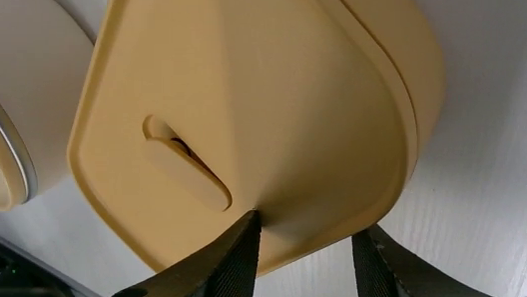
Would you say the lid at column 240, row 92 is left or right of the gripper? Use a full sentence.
The side of the gripper that the lid at column 240, row 92 is on is the left.
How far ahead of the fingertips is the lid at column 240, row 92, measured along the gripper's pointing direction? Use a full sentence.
Moving straight along its axis, the tool tip reaches the level of the lid at column 240, row 92 after 8 mm.
